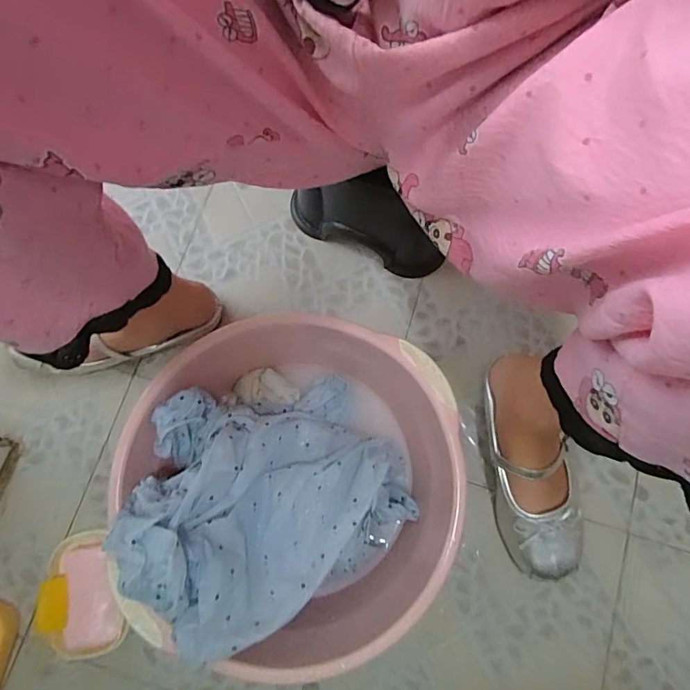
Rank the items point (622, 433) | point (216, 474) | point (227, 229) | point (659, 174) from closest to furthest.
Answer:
point (659, 174)
point (622, 433)
point (216, 474)
point (227, 229)

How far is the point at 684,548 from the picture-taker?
19.51 inches

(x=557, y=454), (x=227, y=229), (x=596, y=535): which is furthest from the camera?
(x=227, y=229)

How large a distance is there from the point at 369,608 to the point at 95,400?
38.2cm

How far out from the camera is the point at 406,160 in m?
0.362

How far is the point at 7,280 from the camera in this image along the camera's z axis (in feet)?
0.859

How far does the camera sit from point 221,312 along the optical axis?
0.542 m

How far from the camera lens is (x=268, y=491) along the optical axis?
1.348ft

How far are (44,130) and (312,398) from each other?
1.135 ft

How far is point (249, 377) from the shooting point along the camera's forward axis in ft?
1.649

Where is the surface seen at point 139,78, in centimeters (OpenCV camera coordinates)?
(-10.6, -13.8, 23.2)

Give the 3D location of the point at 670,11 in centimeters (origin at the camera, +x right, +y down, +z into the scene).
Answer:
(14.4, -14.7, 19.8)

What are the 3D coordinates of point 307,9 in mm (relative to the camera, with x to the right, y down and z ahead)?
(-22, -197, 262)

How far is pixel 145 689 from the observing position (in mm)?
464

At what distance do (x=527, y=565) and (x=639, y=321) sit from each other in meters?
0.372

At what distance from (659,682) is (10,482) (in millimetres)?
736

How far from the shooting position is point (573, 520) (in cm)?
47.2

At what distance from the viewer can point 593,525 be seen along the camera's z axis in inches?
20.03

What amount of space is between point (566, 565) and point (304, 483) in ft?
0.945

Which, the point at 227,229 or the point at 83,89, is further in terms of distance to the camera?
the point at 227,229

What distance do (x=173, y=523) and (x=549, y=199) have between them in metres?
0.343

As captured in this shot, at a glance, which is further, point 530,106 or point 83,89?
point 530,106

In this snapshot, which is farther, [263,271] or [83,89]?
[263,271]
